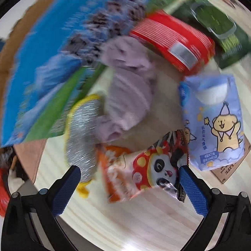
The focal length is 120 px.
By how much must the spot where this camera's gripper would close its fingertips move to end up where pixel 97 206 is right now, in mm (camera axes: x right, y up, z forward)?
(-46, -74, 9)

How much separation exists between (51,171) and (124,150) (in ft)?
0.462

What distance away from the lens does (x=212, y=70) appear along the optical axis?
9.6 cm

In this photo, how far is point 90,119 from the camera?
12.7 centimetres

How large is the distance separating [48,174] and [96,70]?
0.187 meters

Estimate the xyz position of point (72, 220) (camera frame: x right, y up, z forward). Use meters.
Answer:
(-0.106, -0.180, 0.156)

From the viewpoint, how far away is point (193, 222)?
0.327ft

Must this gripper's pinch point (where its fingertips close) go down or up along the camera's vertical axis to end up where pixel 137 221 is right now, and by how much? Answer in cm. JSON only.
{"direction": "down", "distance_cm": 8.7}

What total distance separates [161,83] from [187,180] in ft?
0.311

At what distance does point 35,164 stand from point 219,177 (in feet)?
1.001

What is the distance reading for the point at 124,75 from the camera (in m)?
0.111

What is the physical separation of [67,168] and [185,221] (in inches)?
7.21

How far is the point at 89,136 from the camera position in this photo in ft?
0.419

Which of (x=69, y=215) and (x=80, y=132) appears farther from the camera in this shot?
(x=69, y=215)

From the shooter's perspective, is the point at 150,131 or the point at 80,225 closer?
the point at 150,131

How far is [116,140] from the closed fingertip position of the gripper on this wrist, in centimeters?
2.9

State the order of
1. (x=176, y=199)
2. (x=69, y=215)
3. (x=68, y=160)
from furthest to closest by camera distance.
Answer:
(x=69, y=215), (x=68, y=160), (x=176, y=199)

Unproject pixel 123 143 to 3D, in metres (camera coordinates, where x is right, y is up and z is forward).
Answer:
(-0.002, -0.019, 0.127)

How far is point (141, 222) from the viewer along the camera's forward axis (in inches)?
4.73

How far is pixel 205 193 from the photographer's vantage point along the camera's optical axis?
5.6 cm

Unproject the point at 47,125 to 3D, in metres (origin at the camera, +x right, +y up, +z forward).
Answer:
(-0.096, 0.002, 0.124)

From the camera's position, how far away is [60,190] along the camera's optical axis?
0.066m

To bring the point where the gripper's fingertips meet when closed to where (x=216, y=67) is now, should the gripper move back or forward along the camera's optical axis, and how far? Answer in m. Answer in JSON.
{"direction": "back", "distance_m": 0.034}

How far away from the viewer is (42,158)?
169 mm

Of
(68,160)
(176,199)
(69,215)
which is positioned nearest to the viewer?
(176,199)

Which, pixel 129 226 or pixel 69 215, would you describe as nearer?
pixel 129 226
